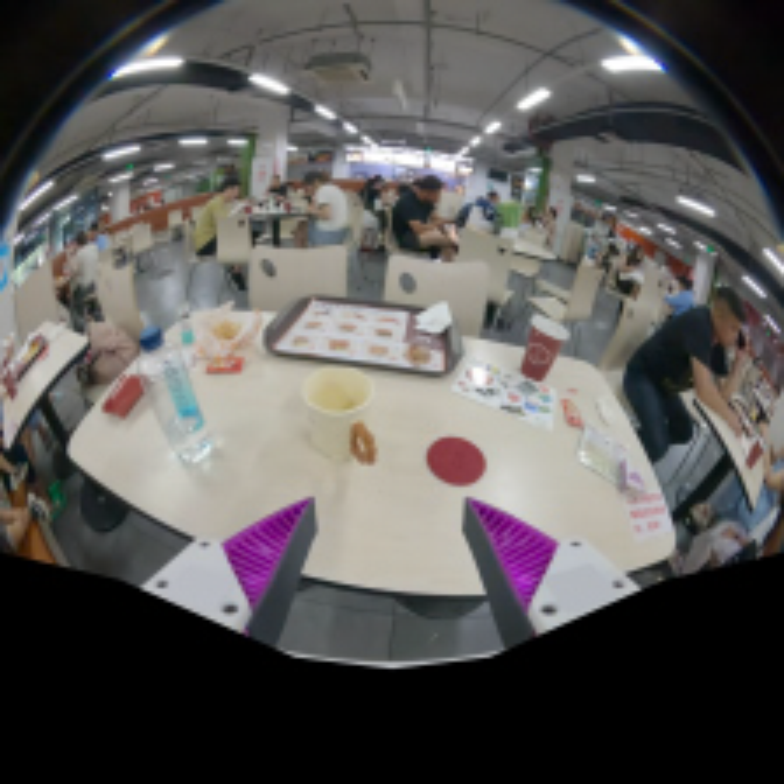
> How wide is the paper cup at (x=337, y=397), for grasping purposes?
The paper cup at (x=337, y=397): about 2.5 inches.
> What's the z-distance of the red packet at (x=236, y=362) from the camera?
The depth is 21.9 inches.
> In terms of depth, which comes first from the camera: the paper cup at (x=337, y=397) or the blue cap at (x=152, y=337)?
The blue cap is closest.
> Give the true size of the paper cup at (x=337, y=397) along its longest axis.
I make the paper cup at (x=337, y=397) about 4.9 inches.
